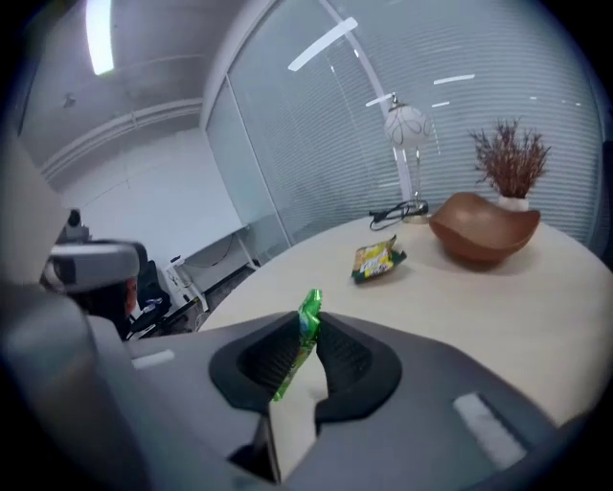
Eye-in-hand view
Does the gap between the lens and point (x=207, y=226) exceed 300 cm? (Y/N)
N.
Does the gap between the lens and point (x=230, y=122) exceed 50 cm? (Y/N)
Y.
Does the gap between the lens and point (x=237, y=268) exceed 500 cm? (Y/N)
N.
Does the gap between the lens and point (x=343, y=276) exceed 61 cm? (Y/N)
N.
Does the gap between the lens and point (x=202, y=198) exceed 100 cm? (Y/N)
Y.
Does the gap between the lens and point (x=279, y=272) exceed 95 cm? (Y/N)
N.
